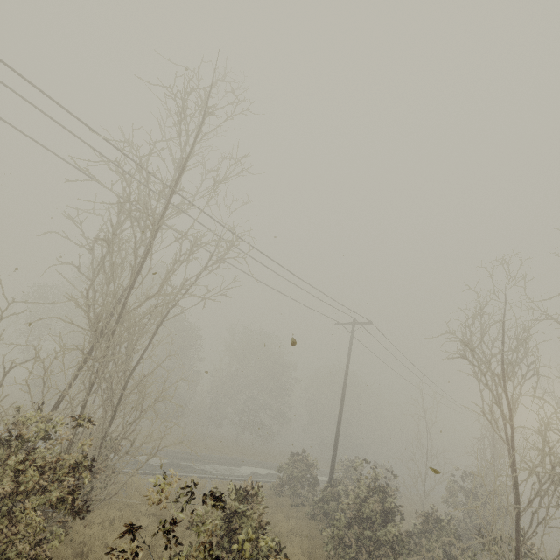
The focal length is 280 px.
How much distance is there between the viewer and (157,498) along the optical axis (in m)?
2.89

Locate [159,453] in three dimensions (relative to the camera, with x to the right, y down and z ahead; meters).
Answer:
(-9.02, 13.02, 20.98)

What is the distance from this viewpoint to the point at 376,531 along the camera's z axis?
36.1ft

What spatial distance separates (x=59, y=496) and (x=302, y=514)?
15157 mm

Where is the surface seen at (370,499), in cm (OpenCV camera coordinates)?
(368, 891, 1138)

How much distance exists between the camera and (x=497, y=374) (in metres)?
9.05

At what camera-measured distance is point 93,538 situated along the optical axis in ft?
27.1

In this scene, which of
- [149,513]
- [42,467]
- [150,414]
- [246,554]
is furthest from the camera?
[150,414]

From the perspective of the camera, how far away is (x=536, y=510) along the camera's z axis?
7.35 m

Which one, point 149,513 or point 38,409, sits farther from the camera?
point 149,513

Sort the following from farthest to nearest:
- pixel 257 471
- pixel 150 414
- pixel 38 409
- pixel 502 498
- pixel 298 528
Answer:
pixel 150 414 → pixel 257 471 → pixel 502 498 → pixel 298 528 → pixel 38 409

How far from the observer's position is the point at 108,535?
8.38 metres

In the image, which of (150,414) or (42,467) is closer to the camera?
(42,467)

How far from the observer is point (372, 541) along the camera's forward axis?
11.0 m

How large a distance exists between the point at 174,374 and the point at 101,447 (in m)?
26.8

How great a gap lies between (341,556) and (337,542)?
44 cm

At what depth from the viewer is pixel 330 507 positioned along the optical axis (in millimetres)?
14109

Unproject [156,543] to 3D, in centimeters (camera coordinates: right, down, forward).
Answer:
(-419, 894, 948)

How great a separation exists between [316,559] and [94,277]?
42.6ft

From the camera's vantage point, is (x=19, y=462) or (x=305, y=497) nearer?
(x=19, y=462)
